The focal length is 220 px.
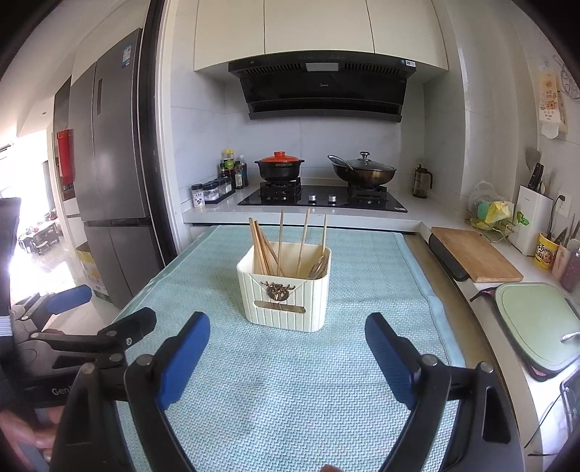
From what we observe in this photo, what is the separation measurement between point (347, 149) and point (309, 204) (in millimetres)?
560

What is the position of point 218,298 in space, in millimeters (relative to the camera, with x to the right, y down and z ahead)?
(-162, 111, 504)

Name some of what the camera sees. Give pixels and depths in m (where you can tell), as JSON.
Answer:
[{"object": "red lid", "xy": [279, 158], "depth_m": 1.020}, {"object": "gas hob", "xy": [322, 198], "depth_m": 1.017}, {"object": "metal spoon", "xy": [319, 264], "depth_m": 0.421}, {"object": "light blue mat", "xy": [282, 392], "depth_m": 0.294}, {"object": "wooden cutting board", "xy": [475, 260], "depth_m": 0.437}, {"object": "green board", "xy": [535, 324]}]

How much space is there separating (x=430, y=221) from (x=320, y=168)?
2.502 ft

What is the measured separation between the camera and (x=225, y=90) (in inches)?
44.25

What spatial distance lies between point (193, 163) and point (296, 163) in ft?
1.682

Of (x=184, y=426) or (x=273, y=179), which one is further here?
(x=273, y=179)

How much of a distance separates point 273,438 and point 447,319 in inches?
16.70

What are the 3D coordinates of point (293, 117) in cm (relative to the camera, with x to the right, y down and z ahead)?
(4.0, -80.8, 116.8)

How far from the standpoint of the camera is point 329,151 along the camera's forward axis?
4.036ft

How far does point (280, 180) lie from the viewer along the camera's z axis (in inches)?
41.67

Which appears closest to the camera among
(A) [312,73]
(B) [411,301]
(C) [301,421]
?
(C) [301,421]

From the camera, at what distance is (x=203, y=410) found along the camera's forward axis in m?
0.257

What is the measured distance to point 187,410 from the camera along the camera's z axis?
0.252m

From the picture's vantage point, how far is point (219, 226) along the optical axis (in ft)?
2.977

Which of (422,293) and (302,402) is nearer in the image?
(302,402)

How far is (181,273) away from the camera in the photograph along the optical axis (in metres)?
0.600

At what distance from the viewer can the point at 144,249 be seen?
1014 mm
